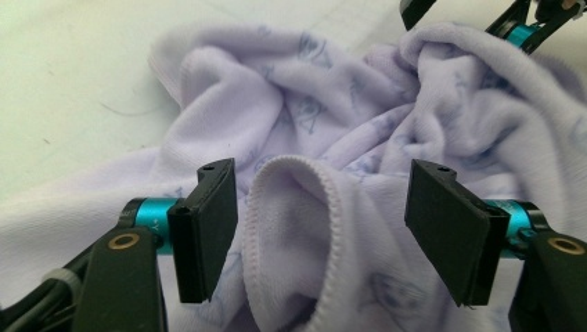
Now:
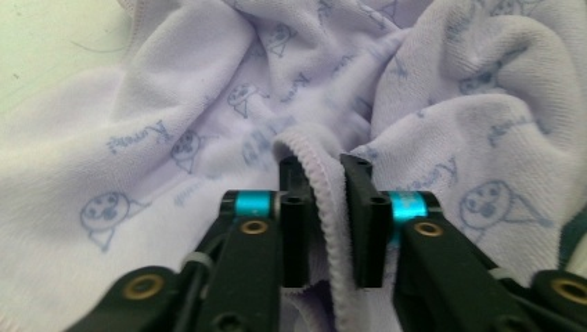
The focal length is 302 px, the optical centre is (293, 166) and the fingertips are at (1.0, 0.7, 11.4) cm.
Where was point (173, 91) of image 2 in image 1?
[198, 158]
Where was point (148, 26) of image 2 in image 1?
[184, 97]
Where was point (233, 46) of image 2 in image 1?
[263, 114]
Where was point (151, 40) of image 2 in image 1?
[186, 113]
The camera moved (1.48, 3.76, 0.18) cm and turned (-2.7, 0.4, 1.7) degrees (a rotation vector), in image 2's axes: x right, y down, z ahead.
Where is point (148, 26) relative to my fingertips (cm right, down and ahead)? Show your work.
In image 1: (184, 97)
Lens distortion: small
Without the rotation = (184, 97) rotated by (2.7, -0.4, -1.7) degrees = (178, 85)
Shift in y = 85 - 26 = 59 px
Pixels from centre = 85 - 166 = -81 px
Depth = (focal length * move down - pixels from centre * move ahead) / shift = (302 * 3.76 - (-81) * 0.18) / 59 = (1135.52 - (-14.58)) / 59 = 1150.1 / 59 = 19.5 cm
Right of the camera ~ -9.5 cm
Down from the camera ~ -9.1 cm
From the fingertips = (right, down, depth) - fingertips = (-9.5, -9.1, 19.5) - (1.0, 0.7, 11.4) = (-10.5, -9.8, 8.1) cm
Between the fingers? no
